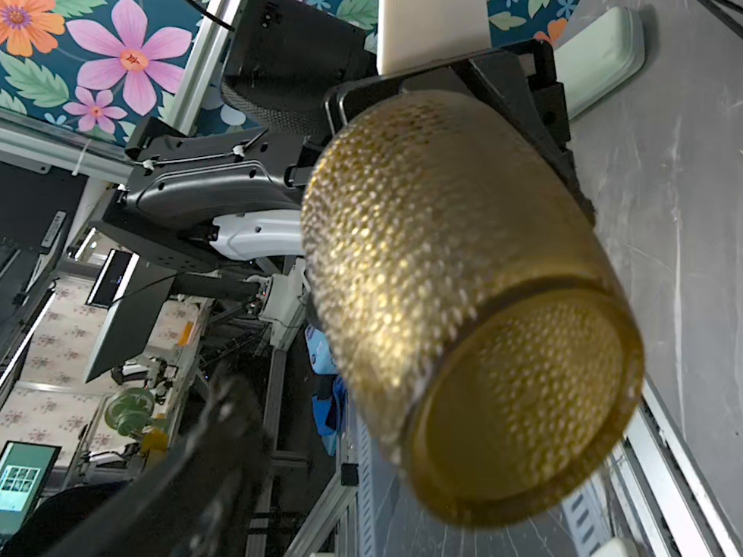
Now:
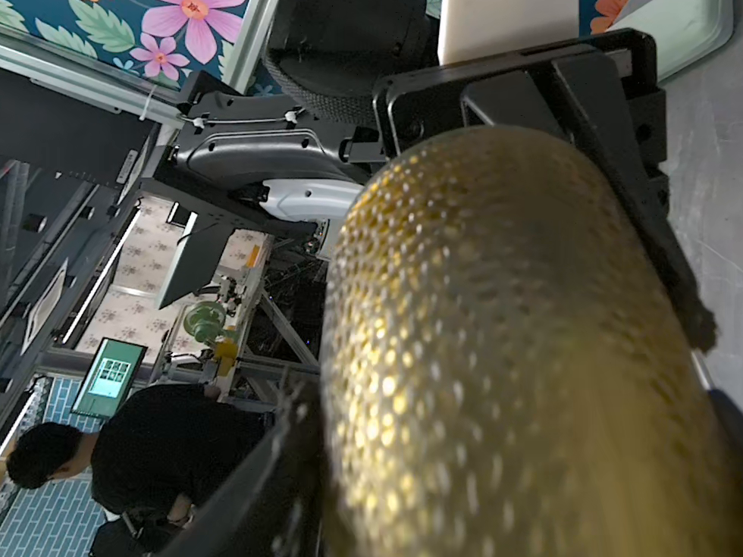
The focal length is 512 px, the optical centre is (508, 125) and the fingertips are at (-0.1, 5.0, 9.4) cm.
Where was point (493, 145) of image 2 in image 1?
[429, 93]
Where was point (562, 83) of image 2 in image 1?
[479, 73]
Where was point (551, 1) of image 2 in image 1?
[467, 17]
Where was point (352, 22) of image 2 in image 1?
[300, 51]
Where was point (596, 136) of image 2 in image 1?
[510, 111]
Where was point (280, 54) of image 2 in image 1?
[235, 79]
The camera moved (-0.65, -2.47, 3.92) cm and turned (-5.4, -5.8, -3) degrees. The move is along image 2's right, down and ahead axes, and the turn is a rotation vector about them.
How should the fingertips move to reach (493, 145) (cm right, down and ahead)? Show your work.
Match in image 1: (429, 93)
Lens distortion: small
Corrected for the turn = (429, 93) rotated by (5.4, 5.8, 3) degrees = (484, 42)
Disparity in y = 42 - 145 = -103 px
Pixels from centre = 42 - 125 = -83 px
Depth = (focal length × move down - pixels from centre × move ahead) / disparity = (512 × (-2.47) - (-83) × 3.92) / (-103) = (-1264.64 - (-325.36)) / (-103) = -939.28 / (-103) = 9.1 cm
Right of the camera = (x - centre x) × depth / focal length = (493 - 508) × 9.1 / 512 = -0.3 cm
Down from the camera = (y - centre y) × depth / focal length = (145 - 125) × 9.1 / 512 = 0.4 cm
Offset = (right, down, depth) - fingertips = (-0.3, 0.4, 9.1) - (-0.1, 5.0, 9.4) = (-0.2, -4.6, -0.3) cm
Between the fingers? no
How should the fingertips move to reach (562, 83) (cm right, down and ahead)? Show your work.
Match in image 1: (479, 73)
Lens distortion: small
Corrected for the turn = (479, 73) rotated by (5.4, 5.8, 3) degrees = (535, 24)
Disparity in y = 24 - 83 = -59 px
Pixels from centre = 24 - 125 = -101 px
Depth = (focal length × move down - pixels from centre × move ahead) / disparity = (512 × (-2.47) - (-101) × 3.92) / (-59) = (-1264.64 - (-395.92)) / (-59) = -868.72 / (-59) = 14.7 cm
Right of the camera = (x - centre x) × depth / focal length = (562 - 508) × 14.7 / 512 = 1.6 cm
Down from the camera = (y - centre y) × depth / focal length = (83 - 125) × 14.7 / 512 = -1.2 cm
Offset = (right, down, depth) - fingertips = (1.6, -1.2, 14.7) - (-0.1, 5.0, 9.4) = (1.7, -6.2, 5.3) cm
Between the fingers? no
